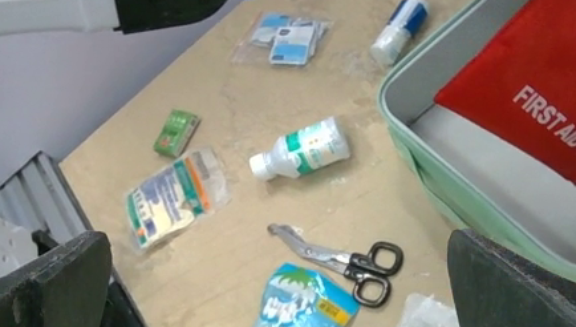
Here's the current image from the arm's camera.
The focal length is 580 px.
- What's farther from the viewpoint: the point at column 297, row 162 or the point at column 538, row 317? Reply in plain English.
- Between the point at column 297, row 162 and the point at column 538, row 317, the one lying at greater depth is the point at column 297, row 162.
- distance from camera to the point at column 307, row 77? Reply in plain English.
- The camera is separated from the point at column 307, row 77 by 68.0 cm.
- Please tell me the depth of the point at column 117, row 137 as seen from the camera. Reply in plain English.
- In camera coordinates, the point at column 117, row 137 has a depth of 76.0 cm.
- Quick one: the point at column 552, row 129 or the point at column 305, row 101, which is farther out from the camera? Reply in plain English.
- Of the two, the point at column 305, row 101 and the point at column 552, row 129, the farther is the point at column 305, row 101.
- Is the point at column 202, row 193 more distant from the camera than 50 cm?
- Yep.
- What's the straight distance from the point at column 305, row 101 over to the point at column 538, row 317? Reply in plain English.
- The Euclidean distance from the point at column 305, row 101 to the point at column 538, row 317 measures 57.6 cm.
